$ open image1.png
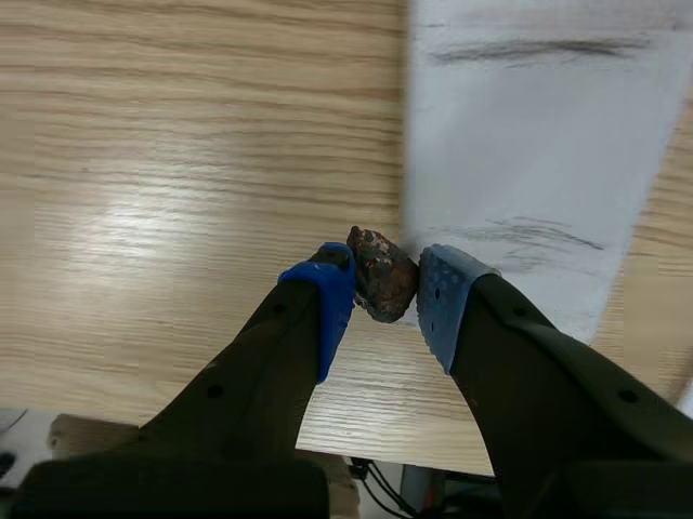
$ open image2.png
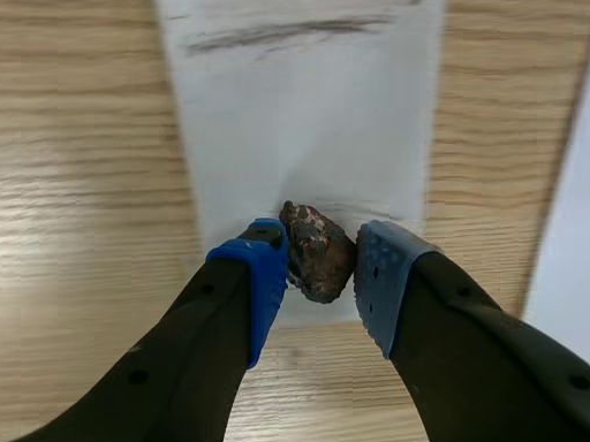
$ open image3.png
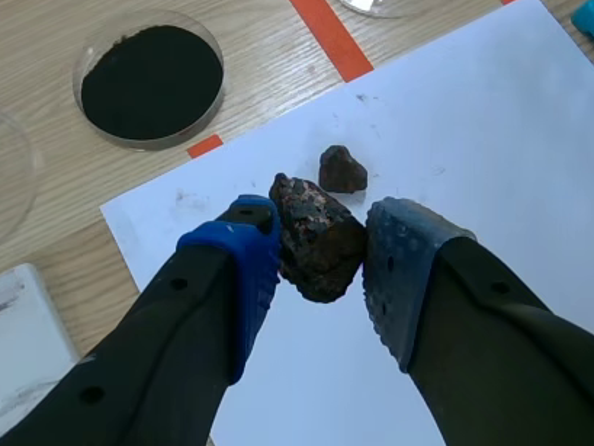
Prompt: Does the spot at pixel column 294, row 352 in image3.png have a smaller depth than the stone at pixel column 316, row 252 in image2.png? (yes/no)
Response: No.

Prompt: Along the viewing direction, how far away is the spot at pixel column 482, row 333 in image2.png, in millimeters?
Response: 86 millimeters.

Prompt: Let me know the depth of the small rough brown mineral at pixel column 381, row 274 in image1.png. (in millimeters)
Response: 131 millimeters.

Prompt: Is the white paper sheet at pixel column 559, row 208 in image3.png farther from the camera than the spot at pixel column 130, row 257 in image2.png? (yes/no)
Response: Yes.

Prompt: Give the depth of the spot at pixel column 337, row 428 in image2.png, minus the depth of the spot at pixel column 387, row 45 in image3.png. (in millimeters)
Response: -167 millimeters.

